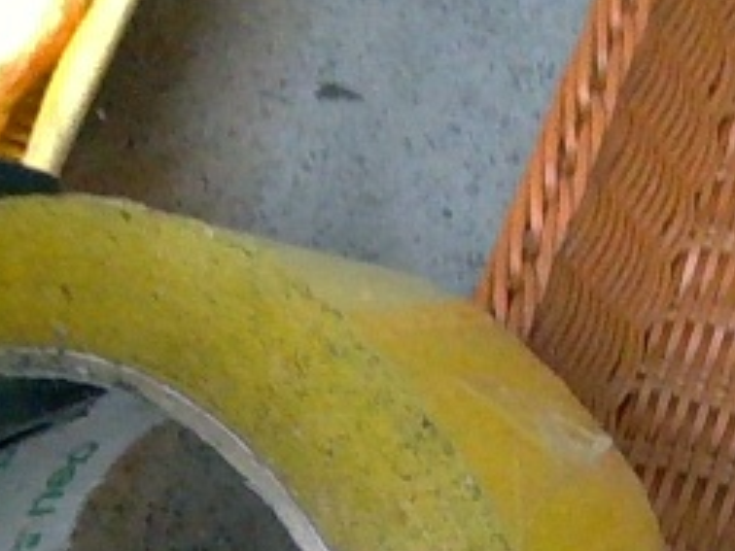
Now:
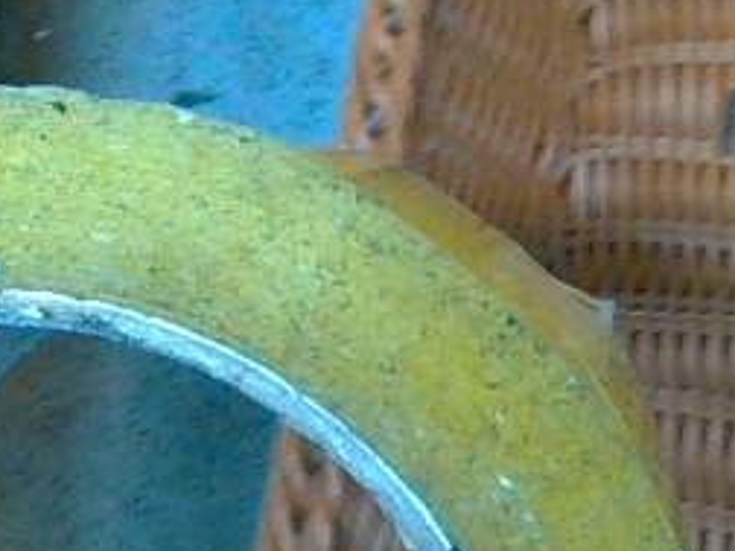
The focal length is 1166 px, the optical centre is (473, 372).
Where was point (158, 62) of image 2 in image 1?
[311, 49]
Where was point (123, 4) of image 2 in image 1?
out of view
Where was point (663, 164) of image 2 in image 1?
out of view
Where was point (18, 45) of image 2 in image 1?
out of view
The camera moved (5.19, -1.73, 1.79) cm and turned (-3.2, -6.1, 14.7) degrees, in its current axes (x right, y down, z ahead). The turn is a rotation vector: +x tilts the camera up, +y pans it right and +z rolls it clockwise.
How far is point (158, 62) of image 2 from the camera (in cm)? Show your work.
Match in image 1: (311, 49)
Lens distortion: small
With the camera's turn undone = (311, 49) rotated by (3.2, 6.1, -14.7) degrees = (348, 19)
Disparity in x = 348 − 158 = 190 px
Pixels from centre = 348 − 473 = -125 px
Depth = (focal length × move right − pixels from centre × move ahead) / disparity = (1166 × 5.19 − (-125) × 1.79) / 190 = (6051.54 − (-223.75)) / 190 = 6275.29 / 190 = 33.0 cm
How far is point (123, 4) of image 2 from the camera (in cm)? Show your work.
Match in image 1: out of view, so can't triangulate
Depth ≈ 33.6 cm
